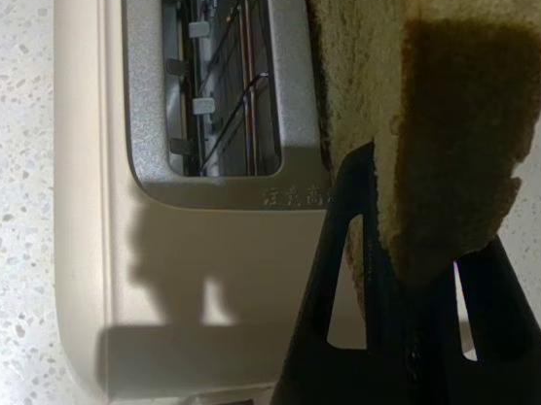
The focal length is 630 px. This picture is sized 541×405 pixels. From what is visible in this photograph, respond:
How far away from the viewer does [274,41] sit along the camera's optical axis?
0.176 metres

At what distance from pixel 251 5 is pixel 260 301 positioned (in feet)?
0.317

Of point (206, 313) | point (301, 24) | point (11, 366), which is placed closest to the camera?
point (206, 313)

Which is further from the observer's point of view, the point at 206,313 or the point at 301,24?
the point at 301,24

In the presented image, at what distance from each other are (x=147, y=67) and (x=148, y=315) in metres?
0.055

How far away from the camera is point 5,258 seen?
28.4 centimetres

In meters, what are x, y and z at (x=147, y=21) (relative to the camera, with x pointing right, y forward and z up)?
(-0.028, 0.149, 0.042)

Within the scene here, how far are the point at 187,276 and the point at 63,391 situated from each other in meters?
0.171

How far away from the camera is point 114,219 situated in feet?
0.445

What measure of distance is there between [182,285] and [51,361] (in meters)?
0.169

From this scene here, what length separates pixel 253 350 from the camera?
0.463 feet

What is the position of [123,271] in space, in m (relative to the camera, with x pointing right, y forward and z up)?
(-0.030, 0.133, -0.014)

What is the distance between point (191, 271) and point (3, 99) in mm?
202

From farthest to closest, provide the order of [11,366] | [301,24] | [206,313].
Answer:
[11,366]
[301,24]
[206,313]

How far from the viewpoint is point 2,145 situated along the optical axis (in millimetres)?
295

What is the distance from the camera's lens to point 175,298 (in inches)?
5.30

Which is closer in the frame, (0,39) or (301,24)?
(301,24)

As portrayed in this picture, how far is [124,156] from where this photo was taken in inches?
5.46

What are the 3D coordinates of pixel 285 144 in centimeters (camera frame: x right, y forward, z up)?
(0.4, 16.6, 1.5)

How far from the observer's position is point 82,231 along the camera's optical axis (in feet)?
0.455

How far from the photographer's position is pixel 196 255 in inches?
5.41
